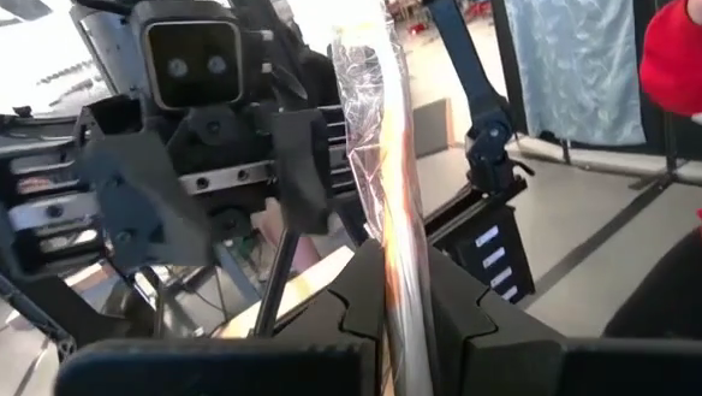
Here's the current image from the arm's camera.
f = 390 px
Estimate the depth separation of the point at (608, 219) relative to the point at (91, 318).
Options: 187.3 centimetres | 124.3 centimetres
124.3 centimetres
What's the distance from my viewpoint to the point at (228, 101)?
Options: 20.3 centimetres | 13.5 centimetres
20.3 centimetres
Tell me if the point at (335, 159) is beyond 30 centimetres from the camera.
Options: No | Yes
No
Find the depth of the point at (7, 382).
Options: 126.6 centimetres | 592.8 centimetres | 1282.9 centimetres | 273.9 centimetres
273.9 centimetres
